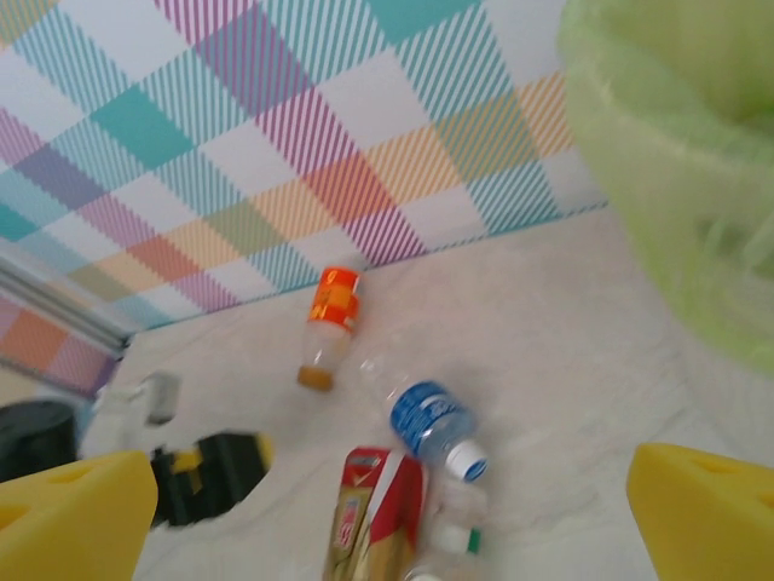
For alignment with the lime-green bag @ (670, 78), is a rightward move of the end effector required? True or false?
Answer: true
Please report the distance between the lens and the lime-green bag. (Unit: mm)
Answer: 171 millimeters
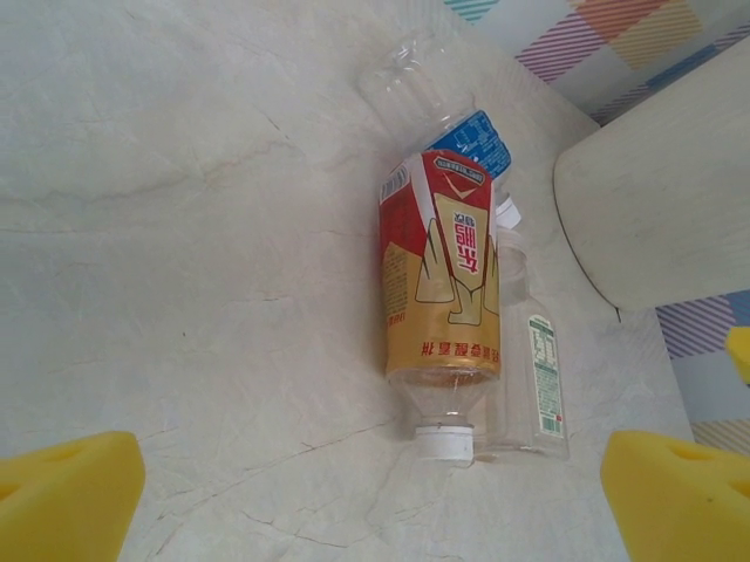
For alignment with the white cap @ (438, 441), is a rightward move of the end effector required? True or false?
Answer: true
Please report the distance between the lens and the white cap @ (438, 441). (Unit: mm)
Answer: 237 millimeters
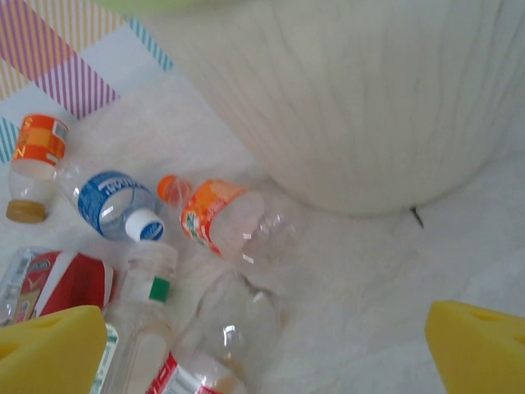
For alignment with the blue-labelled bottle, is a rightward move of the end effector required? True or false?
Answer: false
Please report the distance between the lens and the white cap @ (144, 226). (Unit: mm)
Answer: 292 millimeters
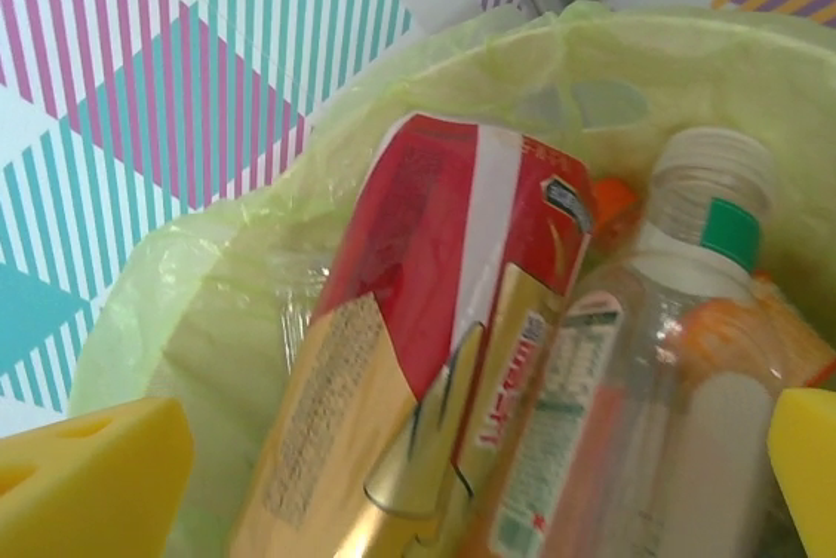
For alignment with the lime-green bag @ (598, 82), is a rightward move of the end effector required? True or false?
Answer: true
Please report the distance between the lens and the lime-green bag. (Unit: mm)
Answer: 218 millimeters
